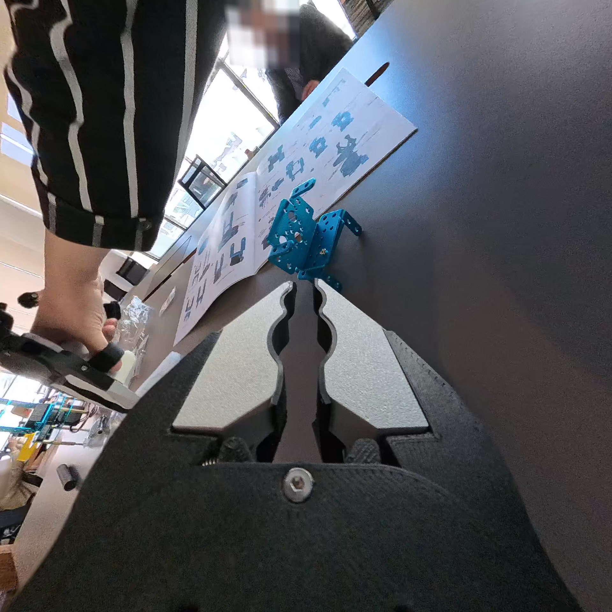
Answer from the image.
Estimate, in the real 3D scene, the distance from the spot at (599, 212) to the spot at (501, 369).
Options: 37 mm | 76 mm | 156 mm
76 mm
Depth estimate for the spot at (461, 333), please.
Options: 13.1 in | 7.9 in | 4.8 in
4.8 in
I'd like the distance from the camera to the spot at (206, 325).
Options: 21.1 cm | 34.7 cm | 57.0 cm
34.7 cm
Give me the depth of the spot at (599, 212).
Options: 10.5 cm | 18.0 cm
10.5 cm
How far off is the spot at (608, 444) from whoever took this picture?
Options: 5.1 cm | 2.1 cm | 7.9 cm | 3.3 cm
7.9 cm
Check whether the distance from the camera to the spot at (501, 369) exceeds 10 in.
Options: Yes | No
No
